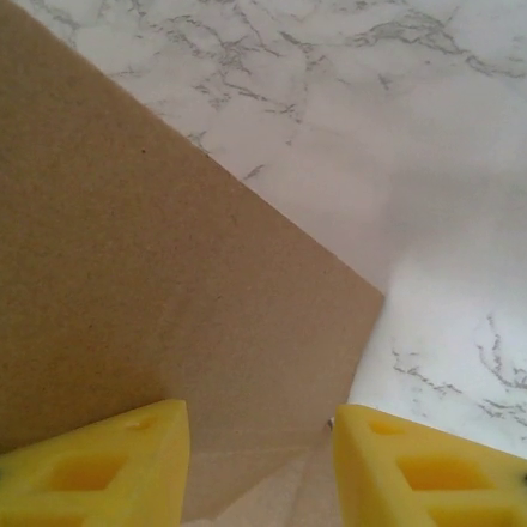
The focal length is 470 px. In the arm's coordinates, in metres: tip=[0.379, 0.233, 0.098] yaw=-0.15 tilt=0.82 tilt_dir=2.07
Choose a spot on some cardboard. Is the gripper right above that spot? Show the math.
Cardboard: at (82, 272)
Going straight down, the gripper lands at: (394, 388)
Error right in the image ~ -0.007 m
Error up in the image ~ 0.026 m
Image right, in the arm's axes = (cos(yaw), sin(yaw)) = (cos(-0.15), sin(-0.15)) = (0.989, -0.149)
Image up, in the arm's axes = (-sin(yaw), cos(yaw)) = (0.149, 0.989)
Move = error right * image right + error up * image up = -0.007 * (0.989, -0.149) + 0.026 * (0.149, 0.989) = (-0.003, 0.027) m
New position = tip + move = (0.379, 0.233) + (-0.003, 0.027) = (0.376, 0.260) m
Length of the move = sqrt((-0.003)**2 + 0.027**2) = 0.027 m
Lined up (within 0.02 m)? 0.027 >= 0.02, so no
